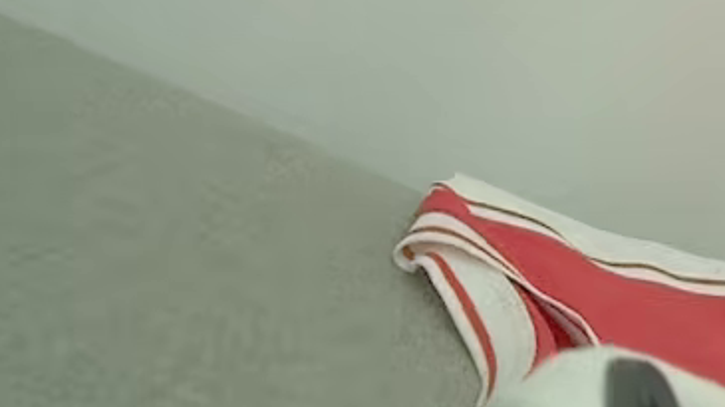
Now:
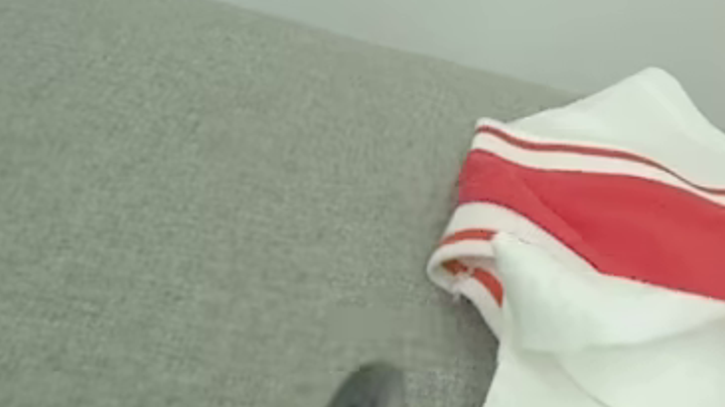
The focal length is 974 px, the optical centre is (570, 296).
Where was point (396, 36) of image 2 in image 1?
[396, 165]
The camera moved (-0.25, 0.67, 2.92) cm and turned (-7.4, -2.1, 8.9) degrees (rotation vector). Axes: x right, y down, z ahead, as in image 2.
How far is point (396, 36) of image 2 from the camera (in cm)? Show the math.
Same point in image 1: (396, 165)
Lens distortion: small
Without the rotation = (396, 165) rotated by (7.4, 2.1, -8.9) degrees = (400, 62)
Shift in y = 62 − 36 = 26 px
Pixels from centre = 62 − 296 = -234 px
Depth = (focal length × move down − pixels from centre × move ahead) ÷ shift = (974 × 0.67 − (-234) × 2.92) ÷ 26 = (652.58 − (-683.28)) ÷ 26 = 1335.86 ÷ 26 = 51.4 cm
